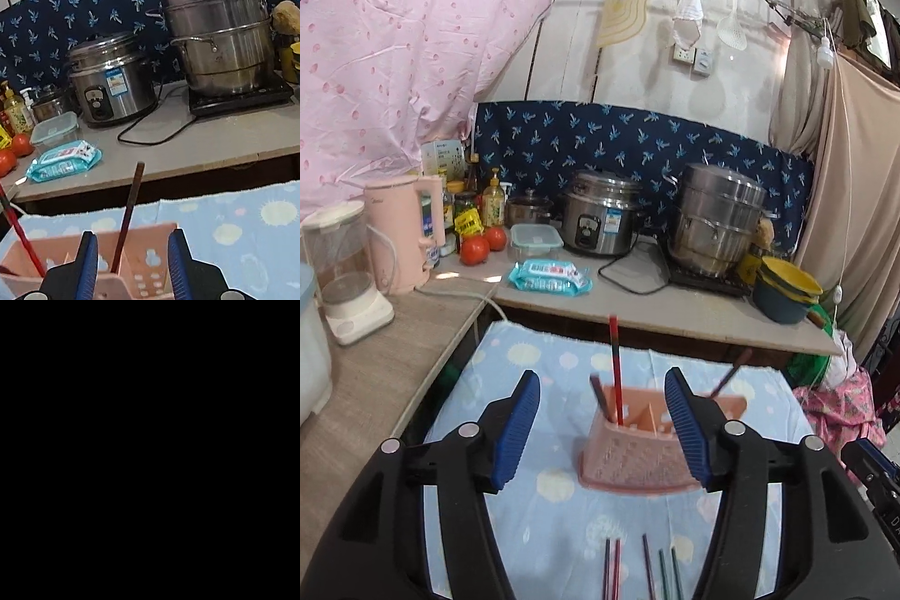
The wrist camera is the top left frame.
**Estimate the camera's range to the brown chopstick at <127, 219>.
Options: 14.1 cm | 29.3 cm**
29.3 cm

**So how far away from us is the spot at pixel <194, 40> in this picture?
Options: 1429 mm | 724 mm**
724 mm

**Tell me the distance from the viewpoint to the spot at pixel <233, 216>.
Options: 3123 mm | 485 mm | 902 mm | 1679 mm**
485 mm

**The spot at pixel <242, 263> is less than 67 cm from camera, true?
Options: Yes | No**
Yes

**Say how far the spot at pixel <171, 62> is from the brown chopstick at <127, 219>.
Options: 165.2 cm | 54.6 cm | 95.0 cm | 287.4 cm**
95.0 cm

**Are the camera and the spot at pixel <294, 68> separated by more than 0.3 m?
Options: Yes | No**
Yes

